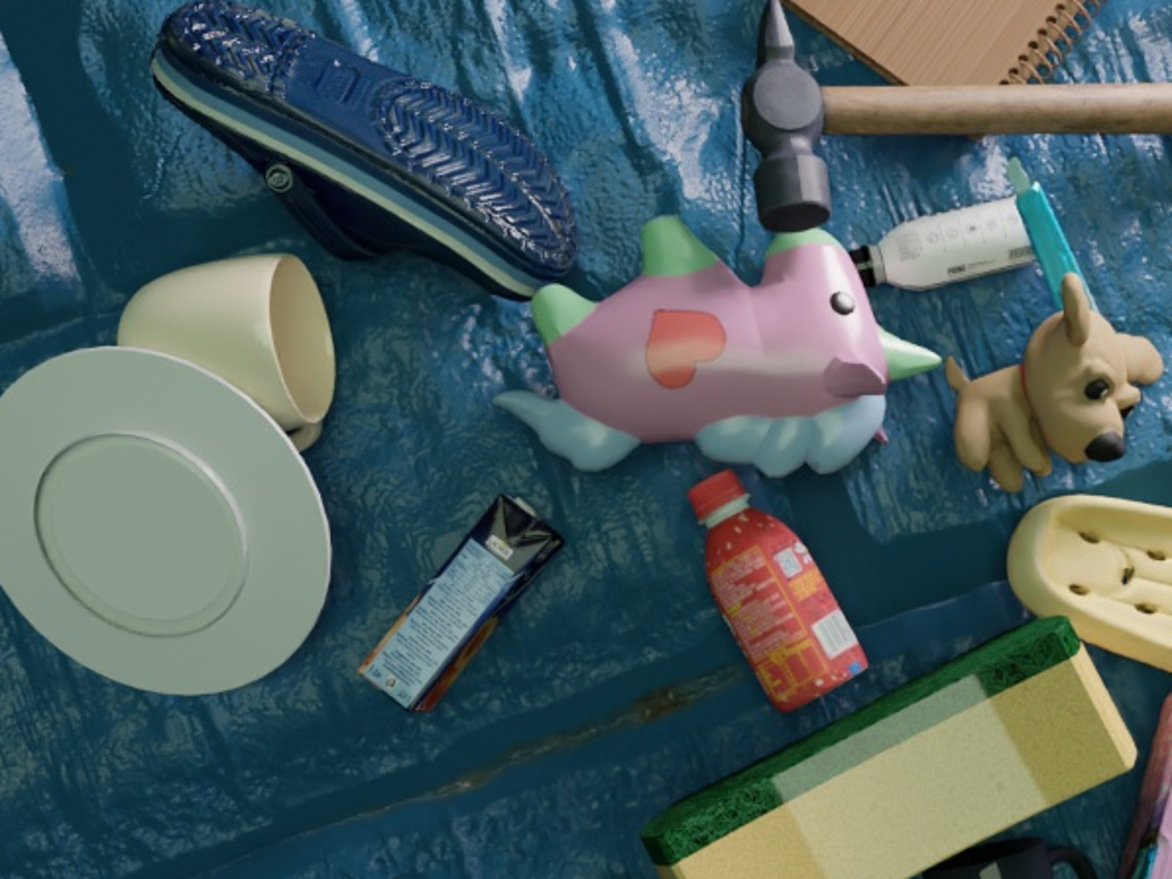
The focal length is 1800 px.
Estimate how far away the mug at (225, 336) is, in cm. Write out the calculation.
Opposite edges: (133, 295), (329, 410)
Real size ≈ 12.8 cm
Size in the image = √((329 − 133)² + (410 − 295)²) = 227 px
Depth = focal length × real size / size in the image = 1800 × 12.8 / 227 = 101.5 cm
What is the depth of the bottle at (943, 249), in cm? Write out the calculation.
Opposite edges: (857, 268), (1025, 228)
Real size ≈ 9.9 cm
Size in the image = √((1025 − 857)² + (268 − 228)²) = 173 px
Depth = focal length × real size / size in the image = 1800 × 9.9 / 173 = 103.0 cm
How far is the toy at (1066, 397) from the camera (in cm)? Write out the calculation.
Opposite edges: (961, 463), (1144, 337)
Real size ≈ 12.5 cm
Size in the image = √((1144 − 961)² + (463 − 337)²) = 222 px
Depth = focal length × real size / size in the image = 1800 × 12.5 / 222 = 101.4 cm
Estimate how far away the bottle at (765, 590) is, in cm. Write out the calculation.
Opposite edges: (707, 476), (825, 693)
Real size ≈ 14.0 cm
Size in the image = √((825 − 707)² + (693 − 476)²) = 247 px
Depth = focal length × real size / size in the image = 1800 × 14.0 / 247 = 102.0 cm
